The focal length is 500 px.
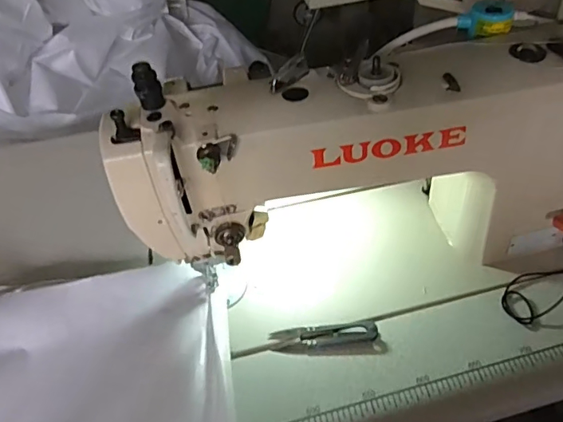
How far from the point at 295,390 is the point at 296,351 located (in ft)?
0.123

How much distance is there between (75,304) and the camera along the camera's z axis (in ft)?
1.774

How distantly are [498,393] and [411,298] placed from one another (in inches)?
4.66

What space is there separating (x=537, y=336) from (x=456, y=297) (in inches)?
3.29

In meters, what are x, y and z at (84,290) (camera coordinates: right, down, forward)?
(-0.202, 0.082, 0.551)

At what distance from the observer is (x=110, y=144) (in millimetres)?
376

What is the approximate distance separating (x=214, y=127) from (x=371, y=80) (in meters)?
0.127

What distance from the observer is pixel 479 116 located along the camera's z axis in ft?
1.268

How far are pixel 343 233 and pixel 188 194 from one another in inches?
9.91

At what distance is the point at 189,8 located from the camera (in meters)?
1.469

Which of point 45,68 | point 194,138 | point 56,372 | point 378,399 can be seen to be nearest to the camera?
point 194,138

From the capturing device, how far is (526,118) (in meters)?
0.400

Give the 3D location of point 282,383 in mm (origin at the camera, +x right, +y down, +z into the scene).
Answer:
(3, 156, 463)

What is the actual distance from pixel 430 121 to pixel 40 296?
1.413 feet

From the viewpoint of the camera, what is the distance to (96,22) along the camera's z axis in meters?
1.199

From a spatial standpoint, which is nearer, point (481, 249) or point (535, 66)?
point (535, 66)

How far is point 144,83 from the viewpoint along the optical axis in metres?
0.381

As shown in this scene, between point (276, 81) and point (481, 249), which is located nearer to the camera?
point (276, 81)

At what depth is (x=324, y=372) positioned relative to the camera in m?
0.467

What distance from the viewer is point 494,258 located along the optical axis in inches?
20.38

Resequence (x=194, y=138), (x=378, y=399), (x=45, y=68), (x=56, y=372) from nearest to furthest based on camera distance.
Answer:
(x=194, y=138)
(x=378, y=399)
(x=56, y=372)
(x=45, y=68)

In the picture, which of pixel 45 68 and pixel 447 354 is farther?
pixel 45 68

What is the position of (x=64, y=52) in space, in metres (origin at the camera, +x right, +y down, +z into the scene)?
(-0.442, -0.329, 1.075)
